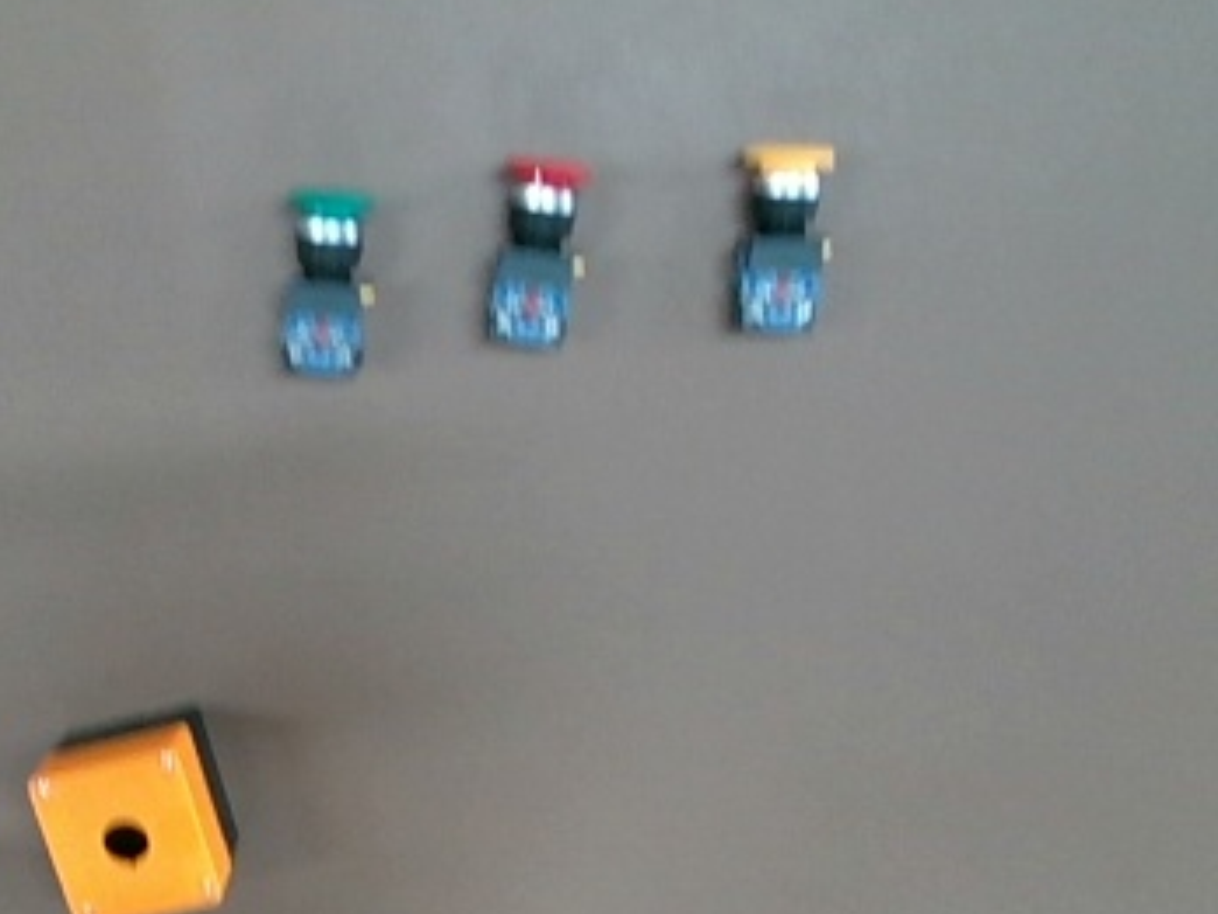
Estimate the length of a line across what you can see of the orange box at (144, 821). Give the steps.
True span ~ 8.4 cm
Endpoints: (46, 846), (226, 801)
Apparent span = sqrt((226 - 46)**2 + (846 - 801)**2) = 186 px
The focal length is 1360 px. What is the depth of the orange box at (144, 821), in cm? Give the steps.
Distance from the camera = focal length * true span / apparent span = 1360 * 8.4 / 186 = 61.4 cm
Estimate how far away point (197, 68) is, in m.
0.591
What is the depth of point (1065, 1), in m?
0.585
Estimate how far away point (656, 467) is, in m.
0.640
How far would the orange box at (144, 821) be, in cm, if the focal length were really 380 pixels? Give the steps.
Distance from the camera = focal length * true span / apparent span = 380 * 8.4 / 186 = 17.2 cm
